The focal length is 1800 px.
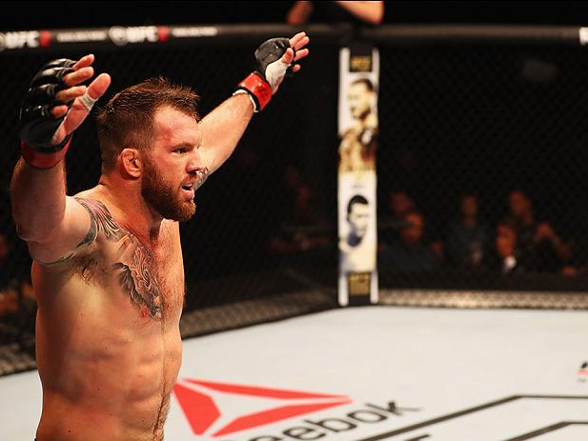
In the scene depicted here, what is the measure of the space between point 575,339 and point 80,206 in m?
4.84

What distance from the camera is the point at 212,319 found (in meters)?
8.28

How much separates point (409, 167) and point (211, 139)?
6.91 meters

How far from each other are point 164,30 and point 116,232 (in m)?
4.15

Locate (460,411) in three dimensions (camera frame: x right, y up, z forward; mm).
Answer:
(552, -634, 5940)

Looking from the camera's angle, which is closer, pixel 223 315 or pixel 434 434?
pixel 434 434

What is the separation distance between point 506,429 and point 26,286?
10.8ft

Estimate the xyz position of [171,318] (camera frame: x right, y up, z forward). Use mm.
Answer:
(-253, -202, 3696)

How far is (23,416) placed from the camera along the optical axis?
5.98 m

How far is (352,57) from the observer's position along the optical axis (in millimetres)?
8537

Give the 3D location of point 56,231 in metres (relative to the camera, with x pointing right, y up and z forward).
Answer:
(-0.38, -0.02, 2.85)

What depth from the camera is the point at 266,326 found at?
26.9 feet

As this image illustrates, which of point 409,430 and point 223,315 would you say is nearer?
point 409,430

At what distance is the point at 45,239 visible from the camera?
2.81 metres

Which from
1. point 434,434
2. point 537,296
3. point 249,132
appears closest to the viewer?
point 434,434

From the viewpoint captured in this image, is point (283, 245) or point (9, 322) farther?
point (283, 245)

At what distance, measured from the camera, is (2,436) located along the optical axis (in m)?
5.64

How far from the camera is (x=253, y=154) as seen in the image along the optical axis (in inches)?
413

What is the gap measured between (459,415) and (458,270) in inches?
149

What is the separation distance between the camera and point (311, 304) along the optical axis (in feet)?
28.8

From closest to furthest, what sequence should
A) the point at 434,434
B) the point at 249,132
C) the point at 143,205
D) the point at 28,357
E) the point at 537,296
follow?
1. the point at 143,205
2. the point at 434,434
3. the point at 28,357
4. the point at 537,296
5. the point at 249,132

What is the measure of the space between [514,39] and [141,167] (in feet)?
16.9

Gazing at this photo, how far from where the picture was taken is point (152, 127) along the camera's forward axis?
3429 mm
